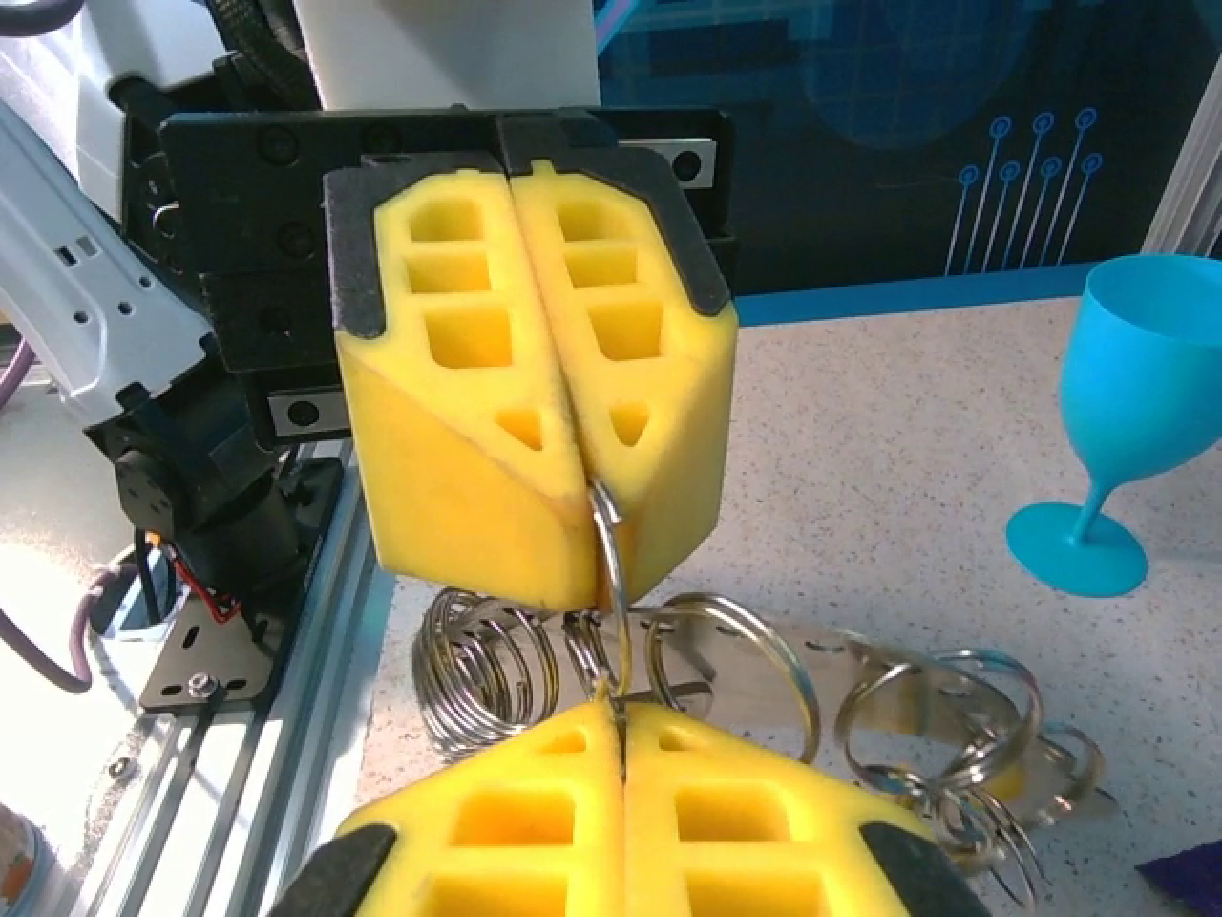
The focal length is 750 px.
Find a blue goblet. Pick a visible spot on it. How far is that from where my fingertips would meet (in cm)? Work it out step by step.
Where the fingertips would meet: pixel (624, 744), depth ≈ 9.3 cm
Blue goblet: pixel (1142, 358), depth ≈ 31.7 cm
Ahead = object depth − fingertip depth = 31.7 − 9.3 = 22.4 cm
Right of the fingertips ≈ 22.5 cm
Down from the fingertips ≈ -8.1 cm
Straight-line distance = √(ahead² + right² + down²) = √(22.4² + 22.5² + (-8.1)²) = 32.8 cm
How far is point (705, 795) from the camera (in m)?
0.071
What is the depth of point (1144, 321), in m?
0.367
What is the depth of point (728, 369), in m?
0.093
